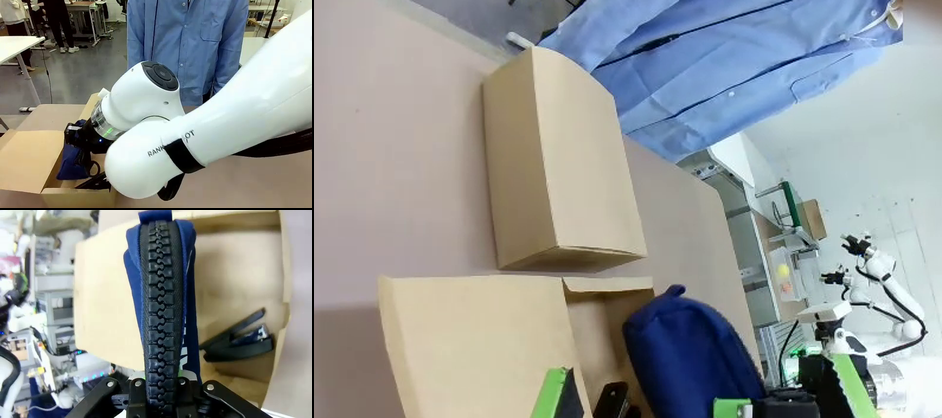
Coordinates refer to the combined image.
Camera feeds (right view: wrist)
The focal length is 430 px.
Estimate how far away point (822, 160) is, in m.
3.502
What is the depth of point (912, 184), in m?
3.135
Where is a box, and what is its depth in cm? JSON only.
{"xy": [466, 340], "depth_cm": 25.8}
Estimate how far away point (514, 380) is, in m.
0.290
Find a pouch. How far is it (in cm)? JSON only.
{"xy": [691, 380], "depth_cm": 41.4}
